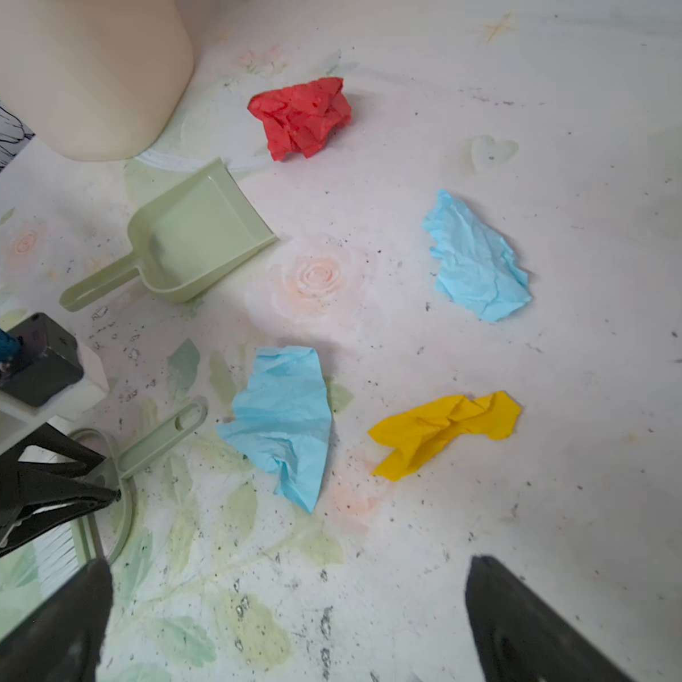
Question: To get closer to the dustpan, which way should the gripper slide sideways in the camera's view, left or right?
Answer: left

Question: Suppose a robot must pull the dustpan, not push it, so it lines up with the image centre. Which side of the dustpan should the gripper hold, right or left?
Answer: right

